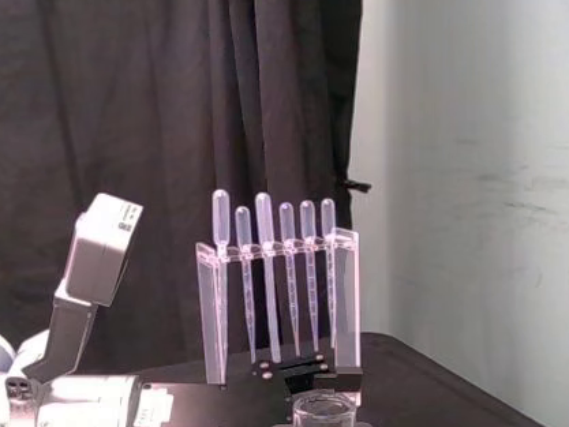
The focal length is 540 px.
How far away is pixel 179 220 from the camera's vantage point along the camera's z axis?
1.123m

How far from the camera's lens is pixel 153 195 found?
1.135 metres

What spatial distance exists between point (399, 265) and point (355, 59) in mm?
464

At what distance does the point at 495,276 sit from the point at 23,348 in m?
0.812

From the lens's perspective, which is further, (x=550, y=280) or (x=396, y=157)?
(x=396, y=157)

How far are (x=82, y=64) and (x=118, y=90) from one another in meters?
0.081

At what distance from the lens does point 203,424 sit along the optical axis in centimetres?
31.2

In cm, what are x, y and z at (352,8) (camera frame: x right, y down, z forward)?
(13.5, -40.4, 109.1)

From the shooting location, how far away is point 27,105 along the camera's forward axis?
3.525 ft

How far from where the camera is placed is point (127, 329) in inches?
45.76

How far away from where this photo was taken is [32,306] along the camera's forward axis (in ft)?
3.690

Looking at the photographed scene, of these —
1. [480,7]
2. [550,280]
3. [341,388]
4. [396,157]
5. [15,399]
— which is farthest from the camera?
[396,157]

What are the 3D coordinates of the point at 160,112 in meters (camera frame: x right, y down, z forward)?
(-0.253, -0.204, 1.115)

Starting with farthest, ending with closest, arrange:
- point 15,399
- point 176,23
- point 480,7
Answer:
point 176,23 → point 480,7 → point 15,399

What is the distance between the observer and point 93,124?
109.8 cm

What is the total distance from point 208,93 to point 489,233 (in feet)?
1.899

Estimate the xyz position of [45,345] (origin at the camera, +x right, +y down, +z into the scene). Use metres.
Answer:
(-0.126, 0.070, 0.279)

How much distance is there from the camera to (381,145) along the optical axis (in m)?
1.261

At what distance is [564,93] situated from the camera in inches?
30.12

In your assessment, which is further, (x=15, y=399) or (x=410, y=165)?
(x=410, y=165)

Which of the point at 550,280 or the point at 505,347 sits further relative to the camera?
the point at 505,347

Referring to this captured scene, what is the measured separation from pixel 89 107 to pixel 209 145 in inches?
10.15

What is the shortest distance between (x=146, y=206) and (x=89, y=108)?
224 mm
